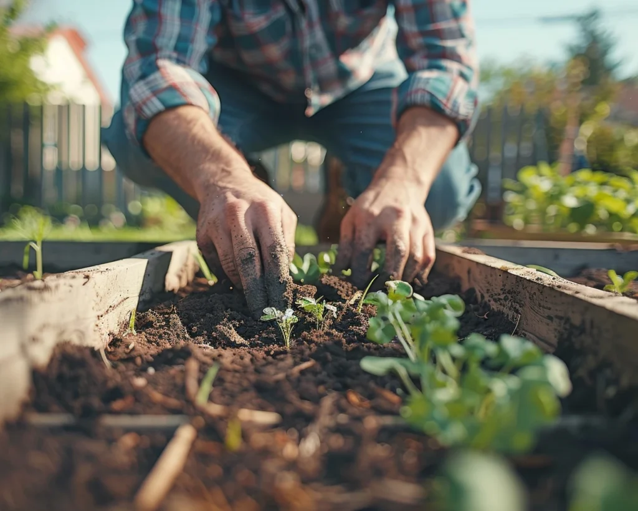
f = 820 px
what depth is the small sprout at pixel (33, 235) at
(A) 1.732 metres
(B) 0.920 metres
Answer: B
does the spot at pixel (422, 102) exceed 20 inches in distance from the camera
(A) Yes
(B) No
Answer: A
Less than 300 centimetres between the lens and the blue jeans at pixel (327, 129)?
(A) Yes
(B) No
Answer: A
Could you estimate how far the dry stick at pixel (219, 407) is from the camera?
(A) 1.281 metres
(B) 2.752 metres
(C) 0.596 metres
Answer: C
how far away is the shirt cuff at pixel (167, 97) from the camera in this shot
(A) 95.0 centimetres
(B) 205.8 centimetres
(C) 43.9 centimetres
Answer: A
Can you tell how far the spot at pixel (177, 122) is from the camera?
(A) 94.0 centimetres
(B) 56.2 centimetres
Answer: A
